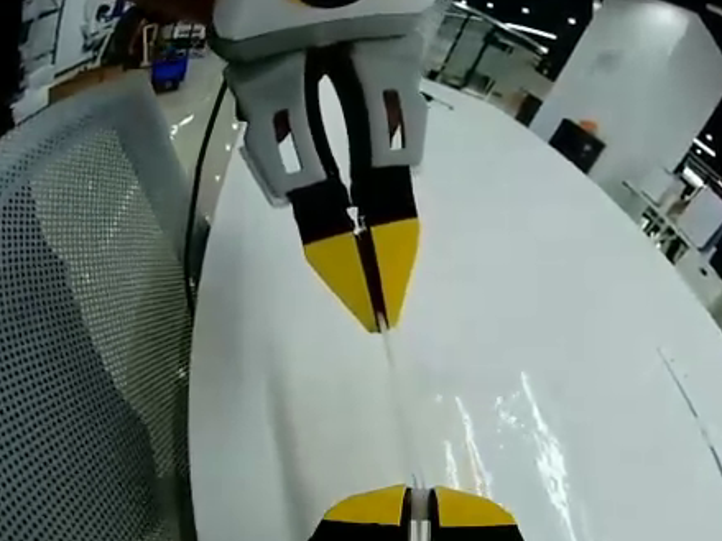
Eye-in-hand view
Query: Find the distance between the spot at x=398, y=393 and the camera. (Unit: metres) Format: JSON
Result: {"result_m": 0.221}
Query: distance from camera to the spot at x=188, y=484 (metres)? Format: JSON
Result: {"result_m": 0.150}
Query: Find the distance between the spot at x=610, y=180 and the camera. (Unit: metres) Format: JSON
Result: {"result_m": 2.056}
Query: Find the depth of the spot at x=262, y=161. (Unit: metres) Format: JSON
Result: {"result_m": 0.140}
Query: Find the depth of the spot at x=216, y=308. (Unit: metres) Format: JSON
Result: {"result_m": 0.233}
